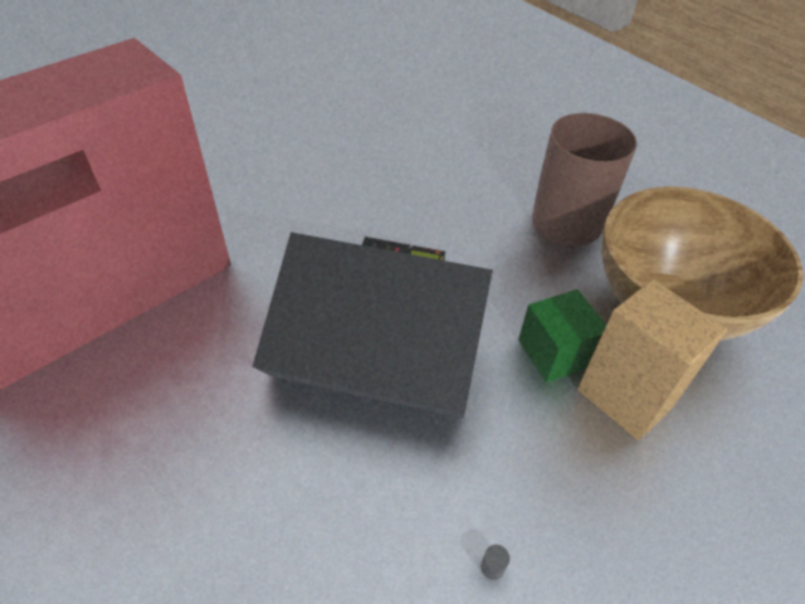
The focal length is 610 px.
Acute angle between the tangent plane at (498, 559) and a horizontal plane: 0°
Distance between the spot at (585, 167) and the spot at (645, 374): 18.0cm
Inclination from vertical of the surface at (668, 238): 35°
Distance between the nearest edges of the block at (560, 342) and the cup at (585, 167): 9.1cm
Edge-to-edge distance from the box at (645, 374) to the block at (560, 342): 0.6cm
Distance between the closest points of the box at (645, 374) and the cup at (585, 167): 12.3cm
